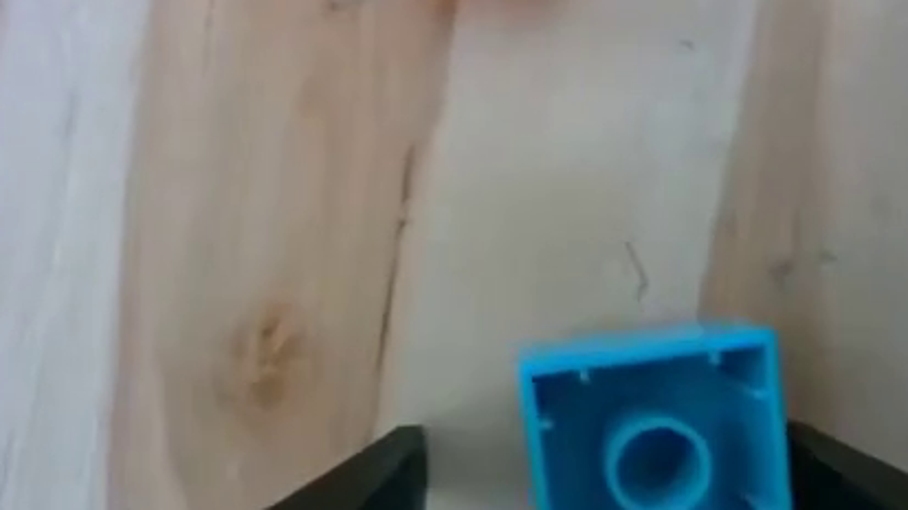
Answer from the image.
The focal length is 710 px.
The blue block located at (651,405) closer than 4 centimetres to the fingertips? yes
